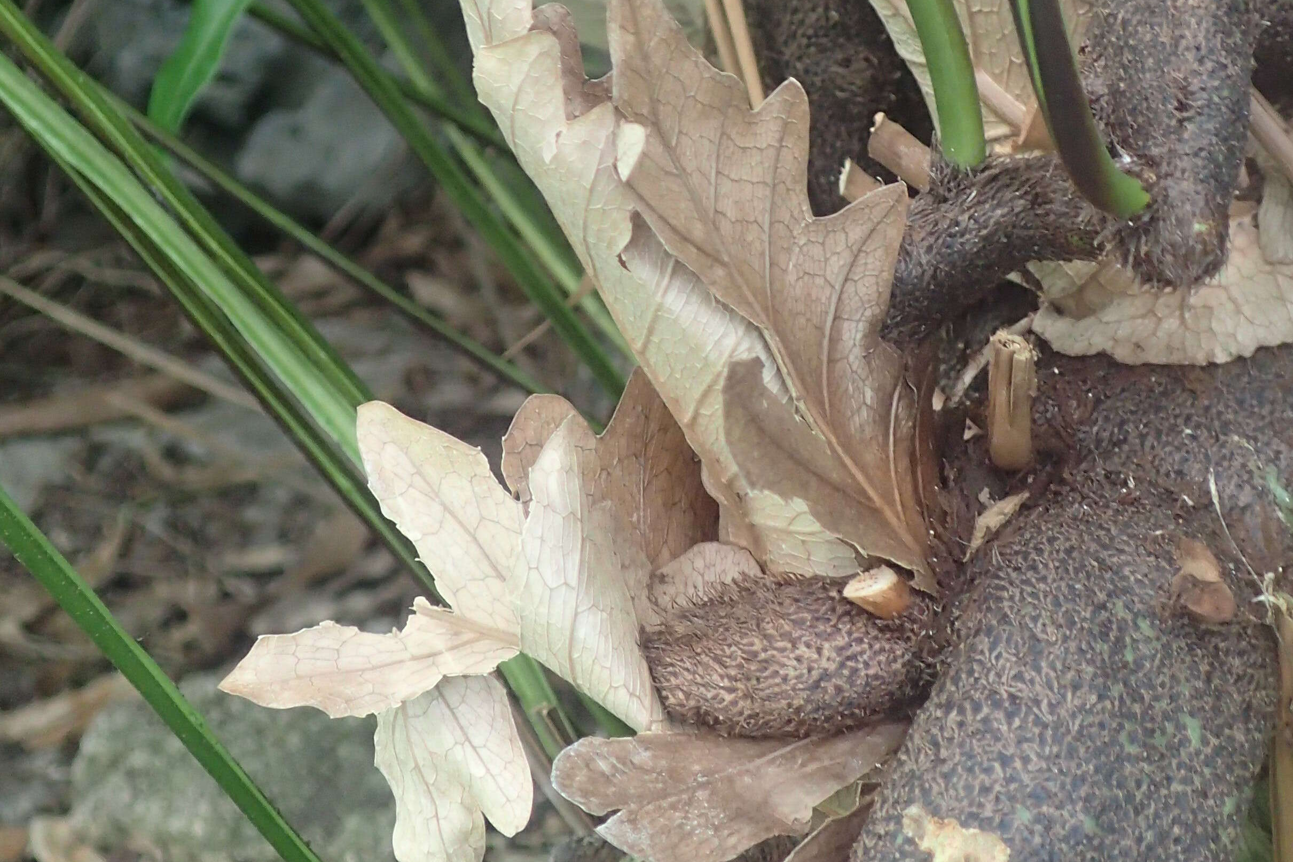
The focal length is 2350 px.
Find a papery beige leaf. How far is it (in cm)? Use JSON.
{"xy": [581, 131], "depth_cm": 55.7}
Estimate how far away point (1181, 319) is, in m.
0.588
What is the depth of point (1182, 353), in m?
0.589
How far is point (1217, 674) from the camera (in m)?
0.562
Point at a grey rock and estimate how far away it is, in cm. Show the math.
Location: (201, 814)
Edge pixels: (75, 761), (393, 814)
Span in pixels = sqrt((393 - 75)^2 + (814 - 761)^2) = 322 px
Actual span: about 13.4 cm
Distance from the camera = focal length * actual span / span in pixels = 2350 * 13.4 / 322 = 97.8 cm
